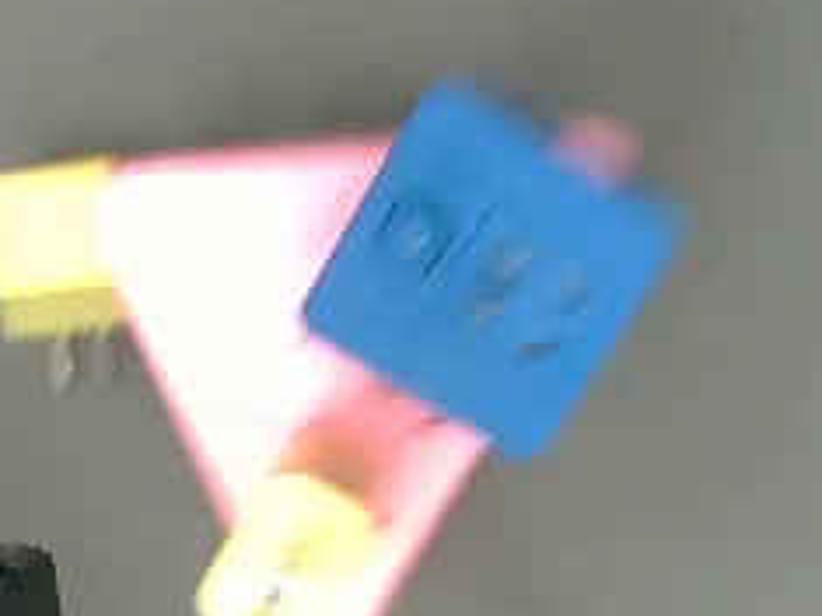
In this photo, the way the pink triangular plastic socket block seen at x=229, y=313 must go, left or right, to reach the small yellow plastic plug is left.
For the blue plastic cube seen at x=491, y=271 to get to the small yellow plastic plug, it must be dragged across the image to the left.
